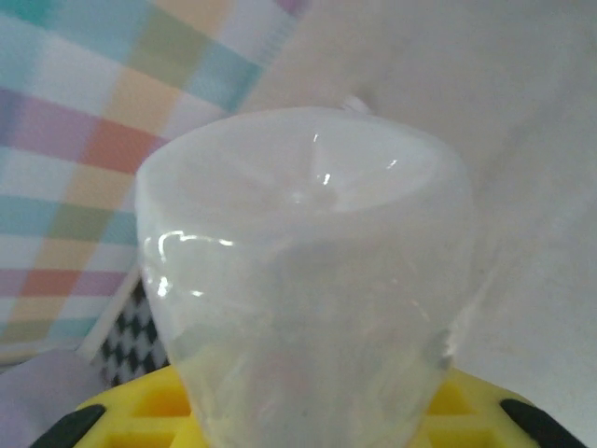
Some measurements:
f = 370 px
<question>Say which is more distant from the camera: the surface at (48, 178) or the surface at (586, 278).</question>
<answer>surface at (48, 178)</answer>
<question>Less than 0.3 metres between the lens and the surface at (399, 118)? Answer yes or no.</question>
<answer>No</answer>
<question>Please give distance of the surface at (48, 178) from the surface at (466, 276). (Unit: m)</question>
<answer>0.59</answer>
<question>Please determine how far apart the surface at (486, 346) and the surface at (14, 74) are. (Unit: m)</question>
<answer>0.59</answer>
